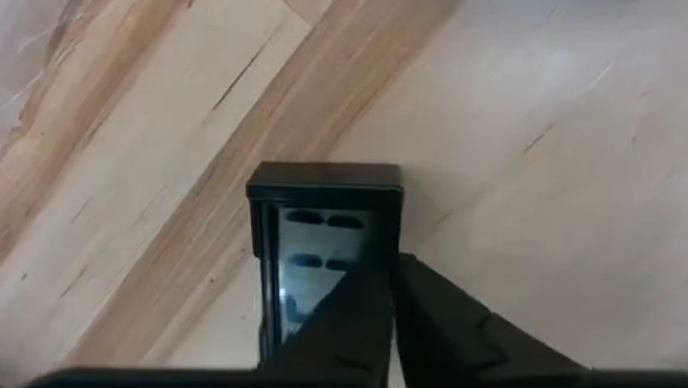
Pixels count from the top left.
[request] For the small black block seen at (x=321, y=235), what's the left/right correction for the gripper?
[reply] 15 mm to the left
